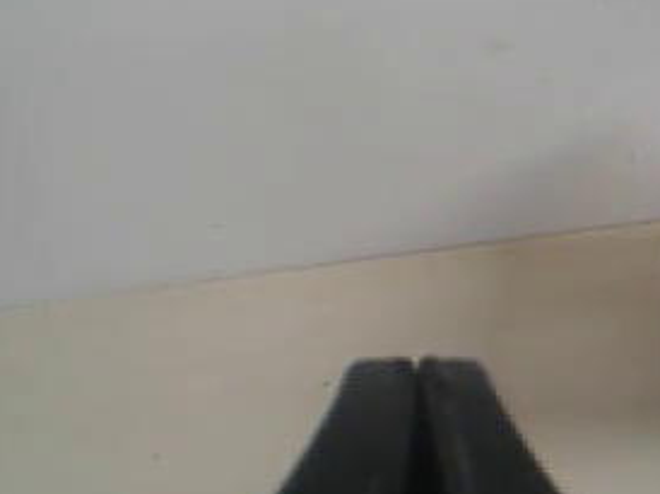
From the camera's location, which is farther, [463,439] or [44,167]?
[44,167]

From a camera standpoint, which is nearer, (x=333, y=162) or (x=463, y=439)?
(x=463, y=439)

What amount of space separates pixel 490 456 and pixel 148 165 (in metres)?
0.59

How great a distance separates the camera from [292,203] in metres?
0.70

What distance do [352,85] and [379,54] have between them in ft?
0.08

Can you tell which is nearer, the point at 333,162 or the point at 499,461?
the point at 499,461

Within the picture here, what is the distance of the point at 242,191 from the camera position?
690 millimetres

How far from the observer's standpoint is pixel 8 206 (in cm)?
67.7

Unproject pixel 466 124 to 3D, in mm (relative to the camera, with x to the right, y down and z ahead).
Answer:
(80, -72, 690)

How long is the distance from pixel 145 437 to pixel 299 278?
16.7 centimetres

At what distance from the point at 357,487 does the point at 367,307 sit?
1.889ft

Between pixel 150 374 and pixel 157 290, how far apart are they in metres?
0.10

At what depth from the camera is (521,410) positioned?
0.56 metres

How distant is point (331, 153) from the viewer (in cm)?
68.7

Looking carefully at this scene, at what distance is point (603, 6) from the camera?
0.67 meters

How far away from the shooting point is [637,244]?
70.3 cm

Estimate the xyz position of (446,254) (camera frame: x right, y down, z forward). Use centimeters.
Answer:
(7.1, 0.4, 72.0)

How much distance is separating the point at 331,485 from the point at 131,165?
1.959 ft

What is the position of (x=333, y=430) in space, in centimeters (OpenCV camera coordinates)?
(0.0, 1.5, 10.0)

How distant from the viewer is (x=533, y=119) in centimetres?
69.4

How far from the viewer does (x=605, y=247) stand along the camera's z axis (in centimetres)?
70.8
